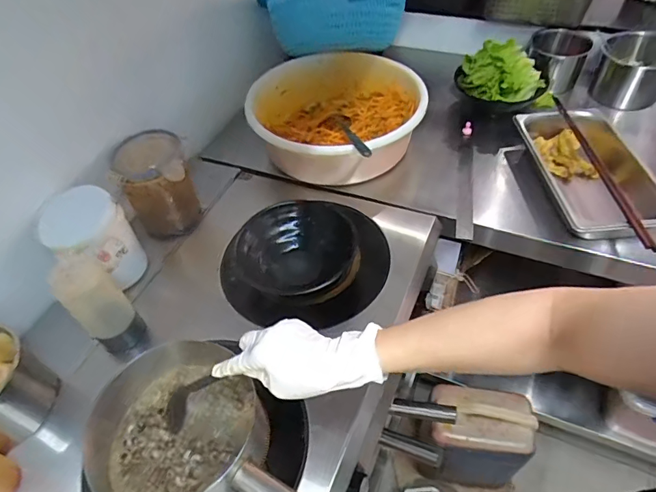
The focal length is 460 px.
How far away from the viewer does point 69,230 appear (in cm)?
68.2

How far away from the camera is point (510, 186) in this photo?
2.877 ft

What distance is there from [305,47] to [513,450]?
1.021m

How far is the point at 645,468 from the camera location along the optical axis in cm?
121.1

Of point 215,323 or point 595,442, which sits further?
point 595,442

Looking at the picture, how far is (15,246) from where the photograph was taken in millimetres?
806

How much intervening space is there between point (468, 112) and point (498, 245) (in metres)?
0.362

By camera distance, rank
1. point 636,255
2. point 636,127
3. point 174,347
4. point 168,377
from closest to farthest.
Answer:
1. point 174,347
2. point 168,377
3. point 636,255
4. point 636,127

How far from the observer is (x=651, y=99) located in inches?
38.93

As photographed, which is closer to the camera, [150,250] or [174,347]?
[174,347]

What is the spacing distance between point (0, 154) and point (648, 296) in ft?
3.211

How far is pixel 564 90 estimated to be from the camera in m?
1.025

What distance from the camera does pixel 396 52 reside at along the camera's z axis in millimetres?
1177

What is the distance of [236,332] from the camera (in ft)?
3.352

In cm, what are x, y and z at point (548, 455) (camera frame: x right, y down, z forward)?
(63.4, 60.2, 131.5)

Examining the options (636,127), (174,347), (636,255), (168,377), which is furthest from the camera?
(636,127)

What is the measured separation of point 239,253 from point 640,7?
45.01 inches

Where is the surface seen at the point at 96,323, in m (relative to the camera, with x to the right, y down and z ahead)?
(-0.321, 0.108, 0.634)

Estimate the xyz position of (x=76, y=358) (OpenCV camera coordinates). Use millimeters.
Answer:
(-412, 184, 748)

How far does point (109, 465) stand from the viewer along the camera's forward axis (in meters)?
0.575

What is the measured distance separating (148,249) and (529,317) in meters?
0.680

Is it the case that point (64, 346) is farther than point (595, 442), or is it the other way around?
point (595, 442)

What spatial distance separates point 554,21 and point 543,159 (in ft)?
1.319
